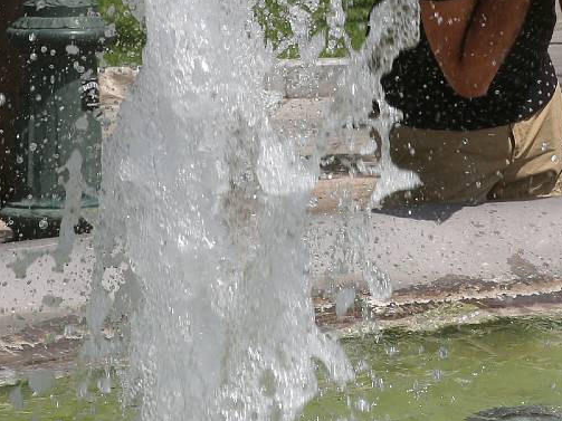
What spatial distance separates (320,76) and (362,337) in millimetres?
5303

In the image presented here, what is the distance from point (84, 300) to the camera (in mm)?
4469

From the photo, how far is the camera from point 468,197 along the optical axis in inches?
187

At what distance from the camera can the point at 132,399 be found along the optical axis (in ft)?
14.0

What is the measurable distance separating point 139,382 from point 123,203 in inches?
13.8

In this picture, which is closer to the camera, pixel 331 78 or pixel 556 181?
pixel 556 181

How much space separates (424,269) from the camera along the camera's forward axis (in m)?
4.63

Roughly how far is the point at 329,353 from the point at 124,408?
625 mm

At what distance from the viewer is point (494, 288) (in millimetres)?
4679

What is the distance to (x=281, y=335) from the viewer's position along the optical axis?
12.9 ft

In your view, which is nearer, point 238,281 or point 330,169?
point 238,281

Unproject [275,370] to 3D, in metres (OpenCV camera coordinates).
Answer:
(-0.01, 0.32, 3.96)

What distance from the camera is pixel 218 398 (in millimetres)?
3823

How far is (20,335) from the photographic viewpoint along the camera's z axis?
14.6 feet

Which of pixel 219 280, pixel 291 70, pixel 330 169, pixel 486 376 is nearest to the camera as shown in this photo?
pixel 219 280

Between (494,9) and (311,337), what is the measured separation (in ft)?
2.71

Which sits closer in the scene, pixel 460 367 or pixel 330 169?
pixel 460 367

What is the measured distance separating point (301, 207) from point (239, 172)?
0.14 metres

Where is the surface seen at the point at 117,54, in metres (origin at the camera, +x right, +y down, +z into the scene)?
(-0.99, -0.95, 12.12)

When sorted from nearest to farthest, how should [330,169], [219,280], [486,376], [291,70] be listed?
[219,280], [486,376], [330,169], [291,70]

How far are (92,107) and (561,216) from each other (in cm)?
296

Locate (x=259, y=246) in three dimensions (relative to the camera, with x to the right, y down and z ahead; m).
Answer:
(-0.04, 0.07, 3.97)

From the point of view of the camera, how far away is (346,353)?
15.3 feet
